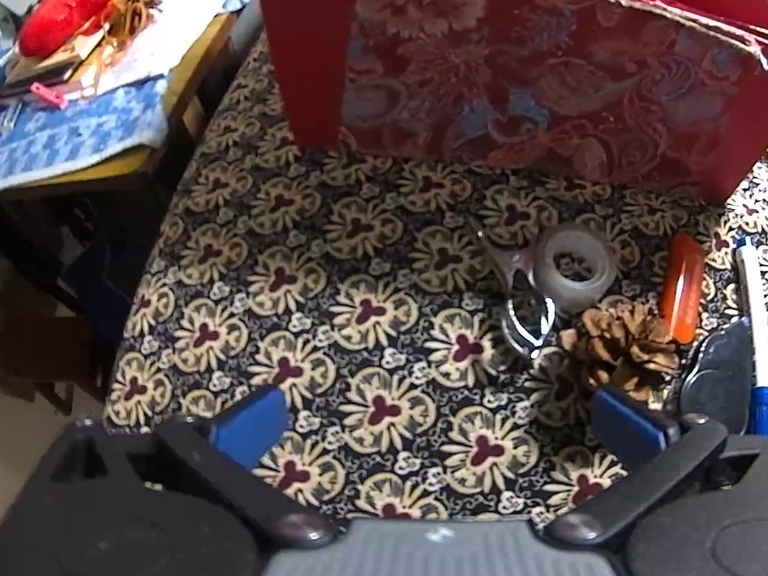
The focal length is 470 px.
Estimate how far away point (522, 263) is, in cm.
24.0
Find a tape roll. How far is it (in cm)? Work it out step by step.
Pixel: (570, 239)
Opposite edges: (541, 234), (603, 296)
Span in pixels = sqrt((603 - 541)^2 + (296 - 234)^2) = 88 px
Physical span: about 4.5 cm
Distance = focal length * physical span / span in pixels = 470 * 4.5 / 88 = 24.0 cm
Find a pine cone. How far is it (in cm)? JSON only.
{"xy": [623, 344], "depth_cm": 19.3}
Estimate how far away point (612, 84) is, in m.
0.21
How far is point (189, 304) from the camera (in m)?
0.23
